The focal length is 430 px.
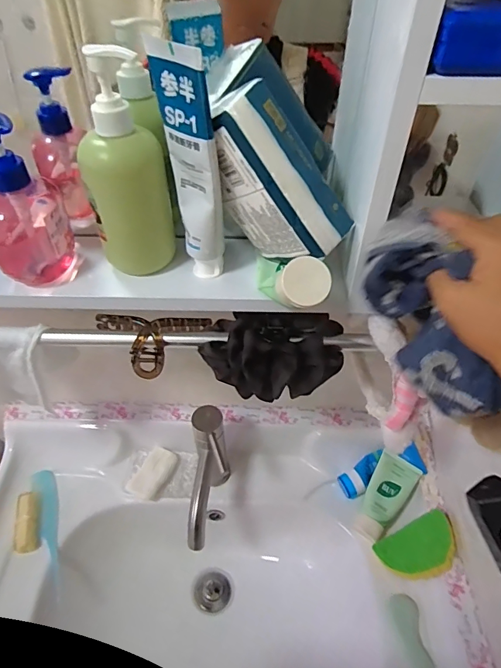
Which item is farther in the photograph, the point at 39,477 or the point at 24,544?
the point at 39,477

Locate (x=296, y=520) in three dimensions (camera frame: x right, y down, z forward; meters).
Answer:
(0.078, 0.316, 0.727)

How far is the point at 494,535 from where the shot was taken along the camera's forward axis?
273 mm

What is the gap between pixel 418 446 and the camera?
0.708 metres

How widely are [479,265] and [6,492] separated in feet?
2.450

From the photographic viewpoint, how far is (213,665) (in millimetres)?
692

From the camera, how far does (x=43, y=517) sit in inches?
26.53

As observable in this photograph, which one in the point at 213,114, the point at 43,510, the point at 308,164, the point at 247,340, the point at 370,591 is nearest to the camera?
the point at 213,114

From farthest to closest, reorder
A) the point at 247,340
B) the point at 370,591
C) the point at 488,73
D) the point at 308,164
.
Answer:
the point at 370,591
the point at 247,340
the point at 308,164
the point at 488,73

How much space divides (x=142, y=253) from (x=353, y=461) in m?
0.506

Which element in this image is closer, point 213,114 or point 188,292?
point 213,114

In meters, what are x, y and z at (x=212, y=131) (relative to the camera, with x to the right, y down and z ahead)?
(-0.028, -0.149, 0.316)

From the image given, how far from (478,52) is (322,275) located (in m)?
0.177

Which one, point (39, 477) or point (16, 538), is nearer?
point (16, 538)

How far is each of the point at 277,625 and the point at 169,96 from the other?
2.433 ft

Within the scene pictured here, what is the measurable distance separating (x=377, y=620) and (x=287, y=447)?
27.6 cm

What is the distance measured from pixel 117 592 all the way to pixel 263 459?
0.315 meters

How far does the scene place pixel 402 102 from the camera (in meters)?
0.283

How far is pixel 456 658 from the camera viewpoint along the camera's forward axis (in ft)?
1.816

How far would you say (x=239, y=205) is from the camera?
1.227 ft

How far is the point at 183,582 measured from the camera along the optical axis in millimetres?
743

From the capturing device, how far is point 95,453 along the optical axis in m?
0.741

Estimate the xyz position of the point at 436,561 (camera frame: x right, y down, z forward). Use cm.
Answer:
(25.9, 31.8, 59.9)
